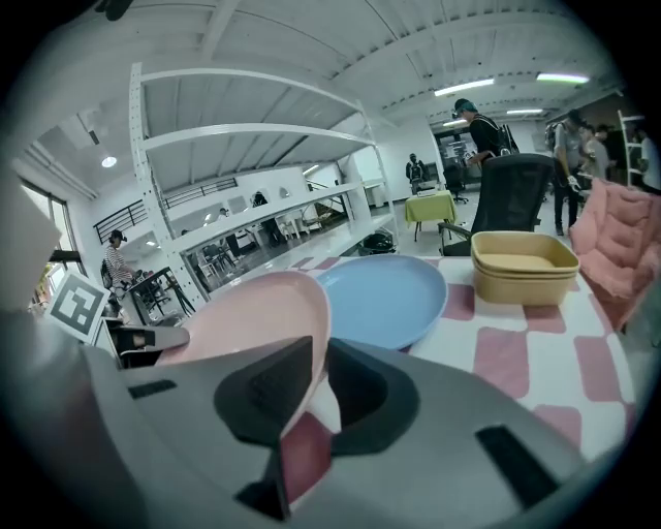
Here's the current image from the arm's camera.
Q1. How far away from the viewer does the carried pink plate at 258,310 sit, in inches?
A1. About 7.7 inches.

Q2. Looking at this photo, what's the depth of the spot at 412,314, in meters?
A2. It's about 0.197 meters away.

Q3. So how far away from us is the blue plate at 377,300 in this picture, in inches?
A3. Its depth is about 10.0 inches.

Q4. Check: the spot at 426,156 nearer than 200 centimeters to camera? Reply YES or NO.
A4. NO

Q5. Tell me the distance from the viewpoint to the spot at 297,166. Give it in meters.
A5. Roughly 1.452 meters.

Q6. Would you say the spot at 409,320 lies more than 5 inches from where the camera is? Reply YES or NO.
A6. YES

